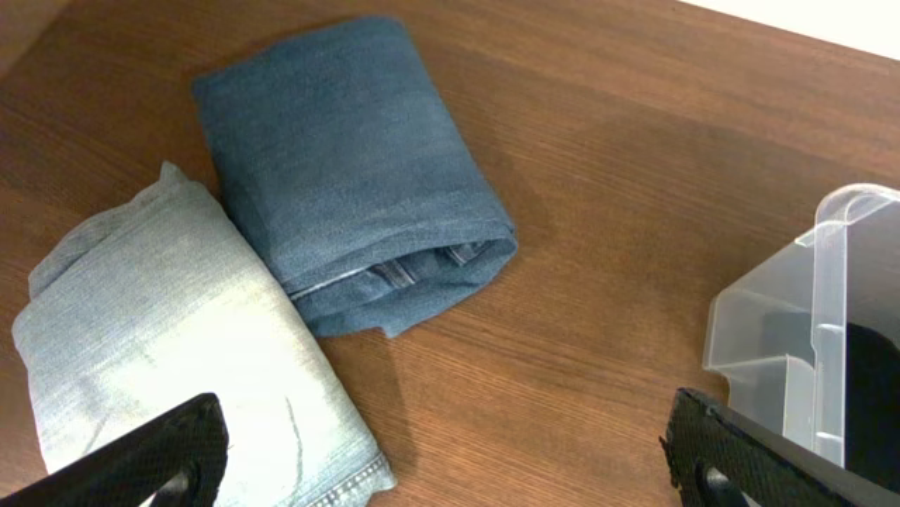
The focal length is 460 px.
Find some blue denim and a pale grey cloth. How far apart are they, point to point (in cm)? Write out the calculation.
Blue denim: pixel (363, 209), depth: about 31.4 cm
Pale grey cloth: pixel (158, 323), depth: about 28.6 cm
Offset across the image: about 14.5 cm
Depth offset = 31.4 - 28.6 = 2.8 cm
Straight-line distance = sqrt(offset across the image^2 + depth offset^2) = sqrt(14.5^2 + 2.8^2) = 14.8 cm
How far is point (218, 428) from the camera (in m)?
0.094
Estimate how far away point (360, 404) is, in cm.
32.5
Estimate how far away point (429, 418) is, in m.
0.323
